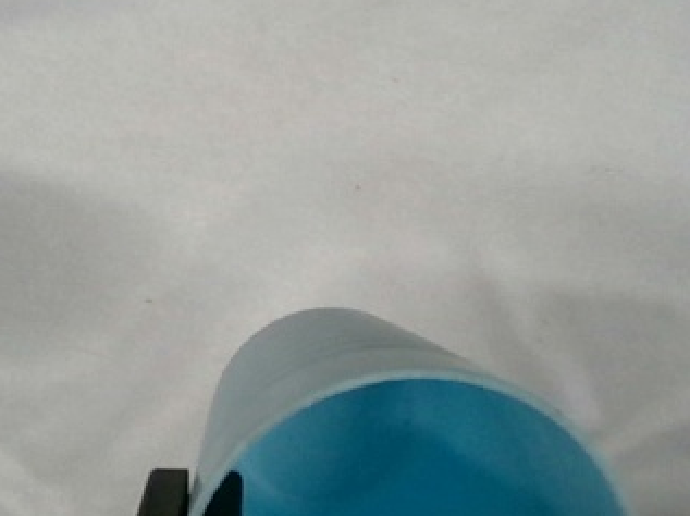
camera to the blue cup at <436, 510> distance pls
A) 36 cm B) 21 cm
B)
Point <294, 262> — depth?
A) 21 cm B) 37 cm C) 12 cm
B)
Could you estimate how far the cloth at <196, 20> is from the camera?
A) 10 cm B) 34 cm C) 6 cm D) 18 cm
B)
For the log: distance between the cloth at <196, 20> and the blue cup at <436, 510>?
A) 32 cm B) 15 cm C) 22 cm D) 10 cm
C)
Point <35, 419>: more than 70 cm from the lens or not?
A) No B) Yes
A)
